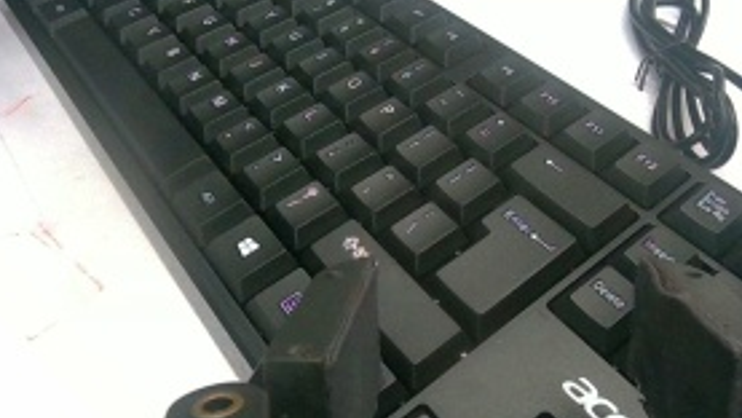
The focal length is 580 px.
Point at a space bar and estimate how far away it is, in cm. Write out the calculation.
Location: (164, 148)
Edges: (96, 131), (149, 85)
Apparent size = sqrt((149 - 96)^2 + (131 - 85)^2) = 70 px
Real size ≈ 2.3 cm
Depth = focal length * real size / apparent size = 580 * 2.3 / 70 = 19.1 cm
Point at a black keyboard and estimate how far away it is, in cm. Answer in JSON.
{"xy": [328, 129], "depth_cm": 17.5}
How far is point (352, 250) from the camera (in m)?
0.148
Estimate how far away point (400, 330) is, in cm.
13.4
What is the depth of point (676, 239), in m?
0.145
